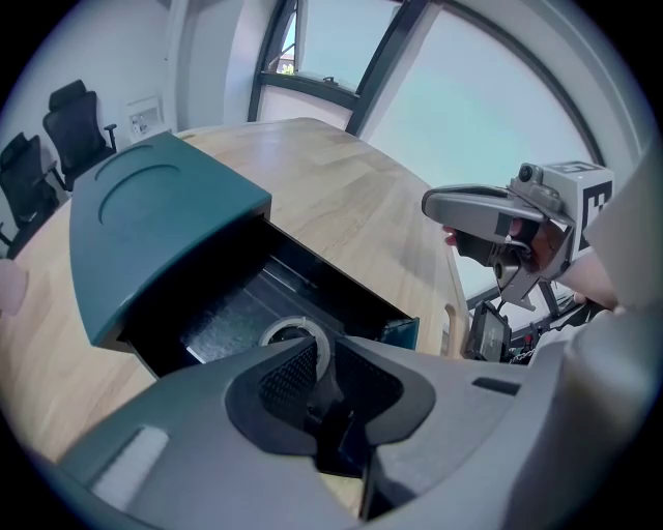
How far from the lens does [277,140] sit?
342mm

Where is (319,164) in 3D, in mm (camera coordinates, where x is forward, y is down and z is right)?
(328, -231, -27)

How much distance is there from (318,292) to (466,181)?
1226mm

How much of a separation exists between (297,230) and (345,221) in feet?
0.270

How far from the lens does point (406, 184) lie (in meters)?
0.472

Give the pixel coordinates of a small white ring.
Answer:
(288, 334)

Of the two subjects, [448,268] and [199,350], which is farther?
[448,268]

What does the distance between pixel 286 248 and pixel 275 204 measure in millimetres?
111

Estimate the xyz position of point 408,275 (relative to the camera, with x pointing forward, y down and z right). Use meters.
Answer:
(0.227, 0.020, 0.120)

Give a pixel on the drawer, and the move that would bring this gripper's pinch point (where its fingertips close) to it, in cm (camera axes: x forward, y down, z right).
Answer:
(224, 310), offset (0.6, -1.3, -10.0)

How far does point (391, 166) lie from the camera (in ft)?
1.767

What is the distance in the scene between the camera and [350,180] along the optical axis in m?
0.329

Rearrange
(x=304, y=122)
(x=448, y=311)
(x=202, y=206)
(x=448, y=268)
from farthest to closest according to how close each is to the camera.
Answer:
(x=304, y=122) > (x=448, y=268) > (x=448, y=311) > (x=202, y=206)

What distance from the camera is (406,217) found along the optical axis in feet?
1.077

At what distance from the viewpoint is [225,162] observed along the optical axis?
0.229m

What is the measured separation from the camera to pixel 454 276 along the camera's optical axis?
0.282 metres

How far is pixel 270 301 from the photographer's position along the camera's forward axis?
0.135 meters

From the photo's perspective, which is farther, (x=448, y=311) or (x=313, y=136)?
(x=313, y=136)

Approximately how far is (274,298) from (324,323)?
53 mm
